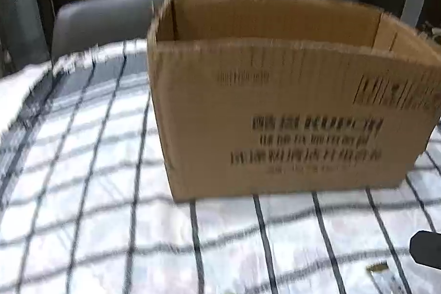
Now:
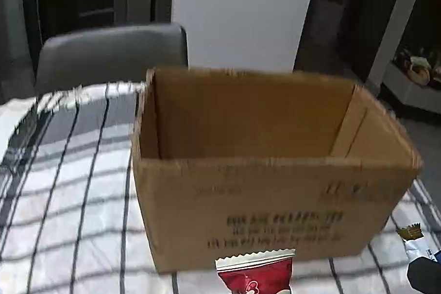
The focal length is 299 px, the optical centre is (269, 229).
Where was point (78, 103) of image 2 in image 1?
[94, 61]
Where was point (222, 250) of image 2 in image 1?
[247, 167]
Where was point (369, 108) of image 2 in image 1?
[399, 32]
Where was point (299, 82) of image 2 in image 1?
[322, 7]
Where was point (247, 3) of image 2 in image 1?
out of view
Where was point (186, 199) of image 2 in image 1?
[206, 90]
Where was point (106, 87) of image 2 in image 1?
[123, 45]
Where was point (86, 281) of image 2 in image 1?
[94, 215]
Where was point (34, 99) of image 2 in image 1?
[50, 63]
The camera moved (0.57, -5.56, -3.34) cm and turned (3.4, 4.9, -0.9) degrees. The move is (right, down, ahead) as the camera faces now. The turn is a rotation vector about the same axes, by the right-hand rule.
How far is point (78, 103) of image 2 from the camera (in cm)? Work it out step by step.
In image 1: (94, 61)
Lens distortion: too large to triangulate
Depth by eye ≈ 45.5 cm
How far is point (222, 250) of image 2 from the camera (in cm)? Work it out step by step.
In image 1: (247, 167)
Lens distortion: small
Corrected for the turn = (247, 167) rotated by (-3.4, -4.9, 0.9) degrees = (222, 184)
Parallax in y = 184 − 250 = -66 px
Pixels from centre = 184 − 229 = -45 px
Depth = (focal length × move down − pixels from centre × move ahead) ÷ parallax = (299 × (-5.56) − (-45) × (-3.34)) ÷ (-66) = (-1662.44 − 150.3) ÷ (-66) = -1812.74 ÷ (-66) = 27.5 cm
